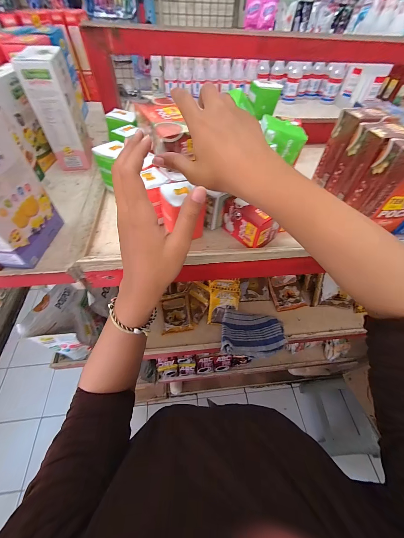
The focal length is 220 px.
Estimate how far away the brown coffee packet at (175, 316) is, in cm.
68.5
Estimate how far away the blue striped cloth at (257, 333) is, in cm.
64.0
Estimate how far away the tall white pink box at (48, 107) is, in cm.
41.5
